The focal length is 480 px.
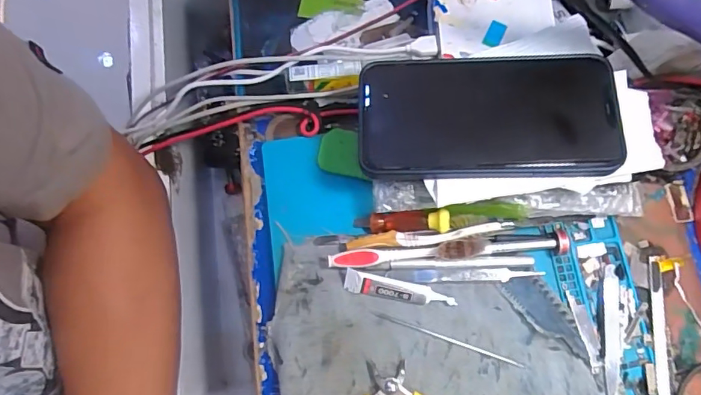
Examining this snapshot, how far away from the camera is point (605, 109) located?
29.0cm

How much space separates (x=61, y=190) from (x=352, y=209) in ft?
0.599

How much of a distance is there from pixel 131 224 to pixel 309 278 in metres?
0.122

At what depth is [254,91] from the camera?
36.9 centimetres

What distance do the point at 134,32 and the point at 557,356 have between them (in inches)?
17.47

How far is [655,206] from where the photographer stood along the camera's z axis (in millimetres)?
350

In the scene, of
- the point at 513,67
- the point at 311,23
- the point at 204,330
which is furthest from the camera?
the point at 204,330

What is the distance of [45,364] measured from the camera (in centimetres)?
31.7

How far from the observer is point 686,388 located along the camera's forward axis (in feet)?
1.033

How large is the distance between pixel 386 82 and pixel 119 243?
200 mm

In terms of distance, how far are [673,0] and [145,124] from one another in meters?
0.368

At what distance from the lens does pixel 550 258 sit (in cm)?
33.8

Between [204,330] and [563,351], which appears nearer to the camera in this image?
[563,351]

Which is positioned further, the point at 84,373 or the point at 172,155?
the point at 172,155

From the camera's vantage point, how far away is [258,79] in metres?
0.374

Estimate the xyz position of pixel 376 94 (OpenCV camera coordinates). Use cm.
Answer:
(1.7, -6.5, 30.5)

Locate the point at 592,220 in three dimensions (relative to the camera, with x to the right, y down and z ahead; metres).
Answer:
(0.176, 0.016, 0.343)

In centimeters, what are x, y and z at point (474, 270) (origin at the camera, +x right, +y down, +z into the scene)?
(8.6, 5.1, 33.1)

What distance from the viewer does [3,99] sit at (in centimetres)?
25.0

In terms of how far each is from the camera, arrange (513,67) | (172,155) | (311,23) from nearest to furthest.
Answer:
(513,67)
(311,23)
(172,155)

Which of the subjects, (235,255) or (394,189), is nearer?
(394,189)

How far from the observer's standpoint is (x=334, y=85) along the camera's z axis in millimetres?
360

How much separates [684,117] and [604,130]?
0.124m
